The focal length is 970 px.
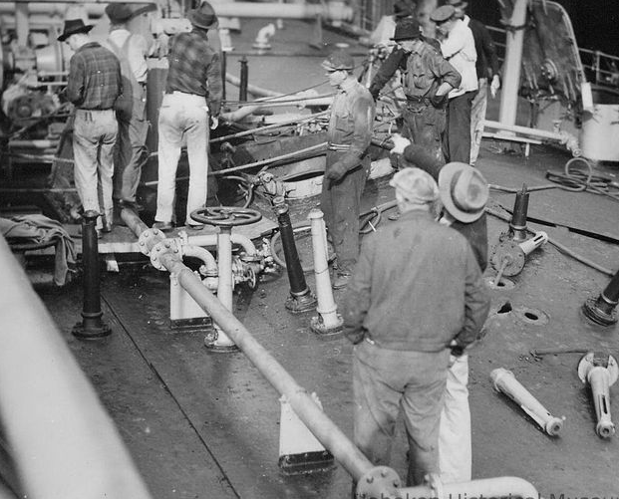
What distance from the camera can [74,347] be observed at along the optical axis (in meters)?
7.65

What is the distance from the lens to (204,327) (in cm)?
805

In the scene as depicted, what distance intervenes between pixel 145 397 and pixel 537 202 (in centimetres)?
553

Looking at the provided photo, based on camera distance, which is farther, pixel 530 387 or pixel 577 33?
pixel 577 33

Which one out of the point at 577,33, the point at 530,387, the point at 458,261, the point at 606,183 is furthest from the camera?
the point at 577,33

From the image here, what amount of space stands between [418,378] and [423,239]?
0.71 m

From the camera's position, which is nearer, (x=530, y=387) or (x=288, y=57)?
(x=530, y=387)

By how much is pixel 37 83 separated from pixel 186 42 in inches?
298

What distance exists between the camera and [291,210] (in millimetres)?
10516

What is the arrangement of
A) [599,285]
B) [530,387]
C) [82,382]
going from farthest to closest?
[599,285], [530,387], [82,382]

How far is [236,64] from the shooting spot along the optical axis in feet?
64.1

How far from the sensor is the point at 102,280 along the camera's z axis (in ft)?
29.9

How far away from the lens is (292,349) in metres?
7.57

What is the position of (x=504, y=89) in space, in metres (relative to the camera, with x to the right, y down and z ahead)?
(2.81, -2.31, 13.92)

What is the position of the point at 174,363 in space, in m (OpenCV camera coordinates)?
(-1.02, 0.86, 7.34)

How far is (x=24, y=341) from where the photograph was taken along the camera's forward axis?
2.85 metres

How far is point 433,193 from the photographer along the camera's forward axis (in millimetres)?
4841

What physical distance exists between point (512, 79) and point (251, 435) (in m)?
9.14

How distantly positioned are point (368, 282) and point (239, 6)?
1035cm

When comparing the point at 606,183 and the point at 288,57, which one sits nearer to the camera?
the point at 606,183

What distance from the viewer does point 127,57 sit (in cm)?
1020

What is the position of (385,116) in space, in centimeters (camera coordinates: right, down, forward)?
(91, -161, 1162)

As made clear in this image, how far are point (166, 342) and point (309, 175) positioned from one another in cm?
384
